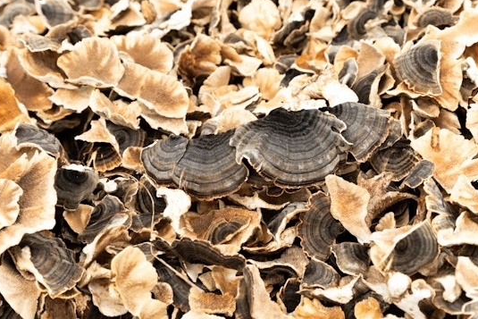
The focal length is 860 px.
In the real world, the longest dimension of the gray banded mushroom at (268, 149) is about 10.1 cm.
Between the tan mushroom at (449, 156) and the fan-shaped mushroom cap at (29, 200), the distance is 17.4 cm.
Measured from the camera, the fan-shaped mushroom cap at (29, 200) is 34.4 cm away.
